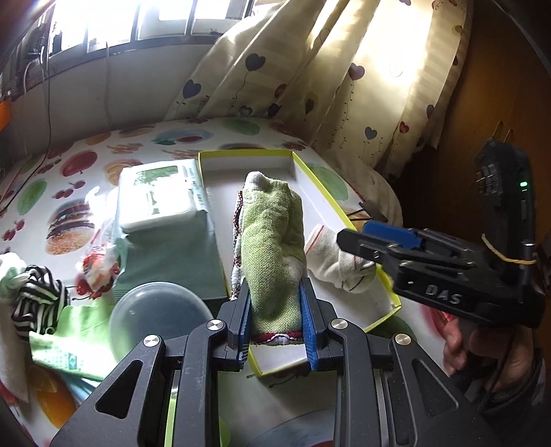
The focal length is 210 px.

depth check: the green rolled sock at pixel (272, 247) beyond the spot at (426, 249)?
No
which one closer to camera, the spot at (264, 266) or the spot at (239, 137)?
spot at (264, 266)
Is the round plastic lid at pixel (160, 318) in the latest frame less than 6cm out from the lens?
No
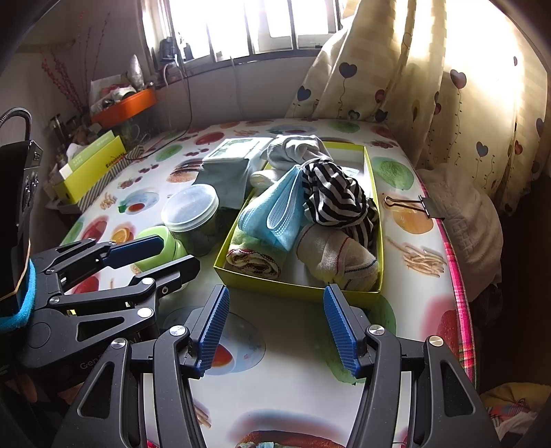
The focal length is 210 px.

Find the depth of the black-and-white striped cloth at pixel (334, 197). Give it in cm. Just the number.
16.6
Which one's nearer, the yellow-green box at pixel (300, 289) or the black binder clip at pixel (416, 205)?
yellow-green box
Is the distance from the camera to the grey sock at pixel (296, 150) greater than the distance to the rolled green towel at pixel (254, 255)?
Yes
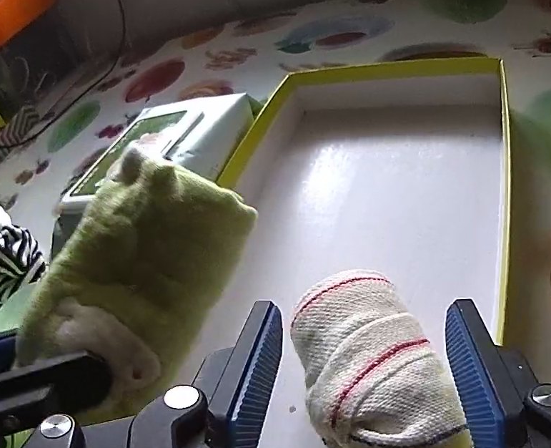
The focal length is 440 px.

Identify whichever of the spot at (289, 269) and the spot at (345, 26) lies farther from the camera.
spot at (345, 26)
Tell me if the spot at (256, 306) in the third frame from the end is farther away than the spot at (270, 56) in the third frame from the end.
No
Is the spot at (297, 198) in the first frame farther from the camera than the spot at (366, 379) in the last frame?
Yes
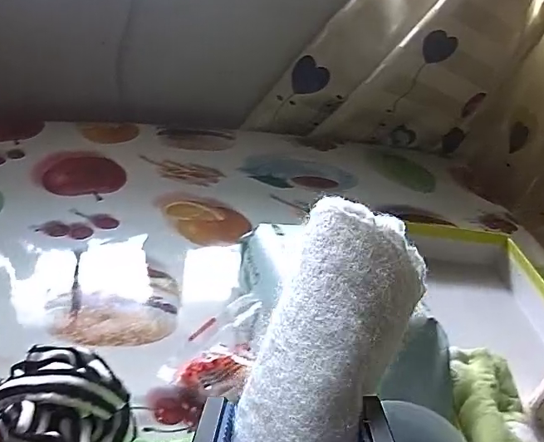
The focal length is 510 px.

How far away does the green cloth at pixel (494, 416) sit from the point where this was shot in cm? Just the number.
24.8
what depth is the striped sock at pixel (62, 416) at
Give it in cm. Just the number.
21.4
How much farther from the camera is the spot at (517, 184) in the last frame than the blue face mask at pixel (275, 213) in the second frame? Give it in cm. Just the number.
53.3
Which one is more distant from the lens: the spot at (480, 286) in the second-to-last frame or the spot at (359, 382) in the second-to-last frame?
spot at (480, 286) in the second-to-last frame
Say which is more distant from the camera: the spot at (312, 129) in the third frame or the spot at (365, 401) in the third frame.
spot at (312, 129) in the third frame
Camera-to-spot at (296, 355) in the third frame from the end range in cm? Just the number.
15.7
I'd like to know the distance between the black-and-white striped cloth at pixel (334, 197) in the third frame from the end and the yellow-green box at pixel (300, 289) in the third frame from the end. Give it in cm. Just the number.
8.2
